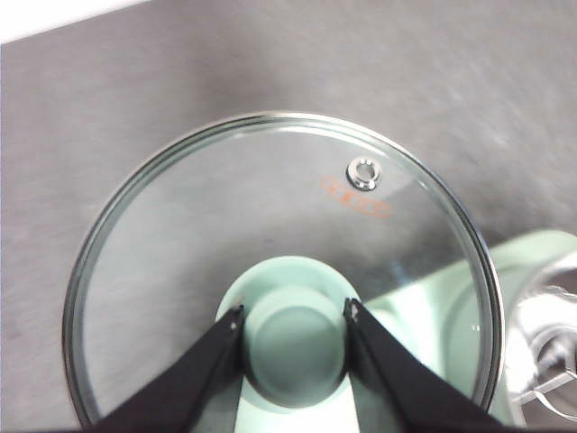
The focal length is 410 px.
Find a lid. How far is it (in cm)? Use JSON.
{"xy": [255, 188], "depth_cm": 40.0}
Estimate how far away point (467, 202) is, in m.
0.407
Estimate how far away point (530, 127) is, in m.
0.430
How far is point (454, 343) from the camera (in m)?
0.317
